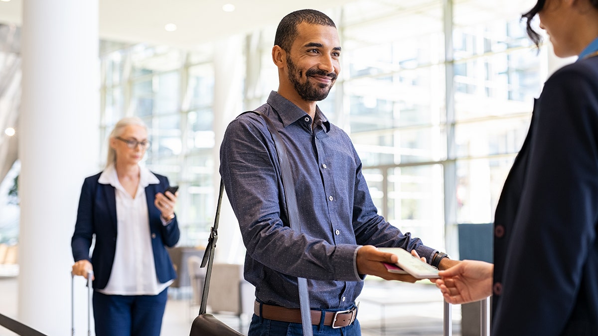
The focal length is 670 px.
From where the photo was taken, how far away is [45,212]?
6051 mm

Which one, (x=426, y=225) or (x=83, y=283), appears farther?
(x=426, y=225)

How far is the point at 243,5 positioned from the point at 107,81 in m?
10.0

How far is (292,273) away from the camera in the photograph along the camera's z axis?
1.80 m

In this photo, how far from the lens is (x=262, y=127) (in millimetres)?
2070

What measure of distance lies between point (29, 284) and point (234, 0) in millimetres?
6549

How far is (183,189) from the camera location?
17297mm

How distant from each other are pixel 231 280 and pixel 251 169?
7.38 metres

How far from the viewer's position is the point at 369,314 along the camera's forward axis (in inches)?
439

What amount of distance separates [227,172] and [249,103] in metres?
13.8

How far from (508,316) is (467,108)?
11.0 meters

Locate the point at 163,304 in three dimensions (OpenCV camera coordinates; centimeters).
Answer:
(-80, 81, 398)

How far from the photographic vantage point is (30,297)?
6148mm

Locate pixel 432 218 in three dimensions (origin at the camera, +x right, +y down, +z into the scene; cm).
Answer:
(250, 94, 1266)

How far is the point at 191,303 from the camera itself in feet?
39.2

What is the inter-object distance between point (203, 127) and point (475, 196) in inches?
303

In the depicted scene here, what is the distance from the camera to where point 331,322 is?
2.08 metres

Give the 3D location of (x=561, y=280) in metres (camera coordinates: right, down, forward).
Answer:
(0.45, 0.19, 1.15)

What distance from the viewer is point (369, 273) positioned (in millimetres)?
1705

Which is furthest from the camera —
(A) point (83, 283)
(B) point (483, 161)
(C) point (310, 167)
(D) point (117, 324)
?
(B) point (483, 161)

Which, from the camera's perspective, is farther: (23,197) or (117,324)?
(23,197)

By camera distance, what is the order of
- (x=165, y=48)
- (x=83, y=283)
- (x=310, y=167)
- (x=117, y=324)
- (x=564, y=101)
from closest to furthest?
(x=564, y=101)
(x=310, y=167)
(x=117, y=324)
(x=83, y=283)
(x=165, y=48)
